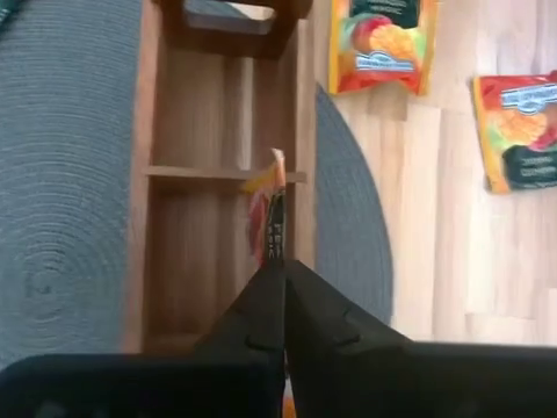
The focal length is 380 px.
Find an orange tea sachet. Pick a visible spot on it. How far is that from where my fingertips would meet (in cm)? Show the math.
Where the fingertips would meet: pixel (281, 275), depth ≈ 10.9 cm
Orange tea sachet: pixel (539, 156), depth ≈ 23.4 cm
Ahead = object depth − fingertip depth = 23.4 − 10.9 = 12.5 cm
Right of the fingertips ≈ 17.4 cm
Down from the fingertips ≈ -5.3 cm
Distance = √(ahead² + right² + down²) = √(12.5² + 17.4² + (-5.3)²) = 22.1 cm
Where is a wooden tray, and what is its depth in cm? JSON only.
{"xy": [226, 106], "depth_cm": 20.7}
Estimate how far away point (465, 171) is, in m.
0.233
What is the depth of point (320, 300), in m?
0.078
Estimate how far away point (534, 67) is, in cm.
24.8
